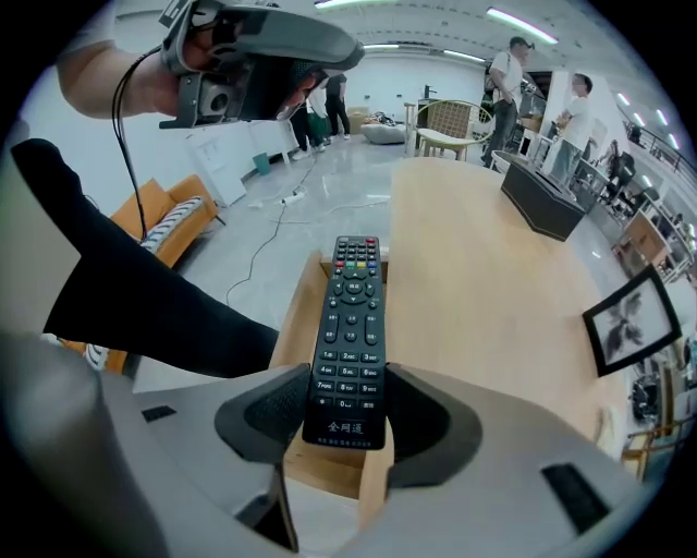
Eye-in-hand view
Prompt: How far does the point at (x=401, y=319) lie from the point of view of this shot? Reply in plain English.
Response: I'd estimate 17.4 cm.

Prompt: How far back from the lens is the point at (x=399, y=134)? Reply in plain English.
Response: It's 203.8 cm away.

Prompt: depth check: the point at (x=419, y=198) beyond the point at (x=323, y=148)?
Response: no

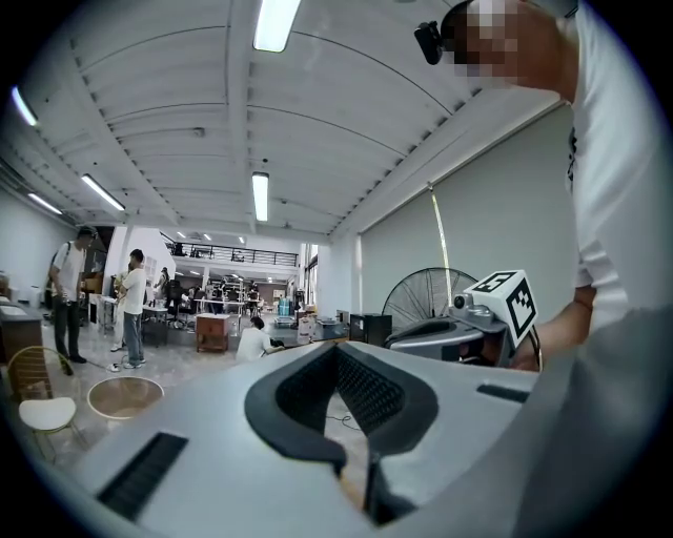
Prompt: How far does the point at (x=260, y=284) lie from the point of view of this shot? Reply in plain English.
Response: I'd estimate 497.5 cm.

Prompt: How far back from the lens is the point at (x=306, y=191)? Reply in plain English.
Response: It's 241.2 cm away.

Prompt: depth check: the point at (x=290, y=177) beyond the point at (x=227, y=141)?
Response: yes

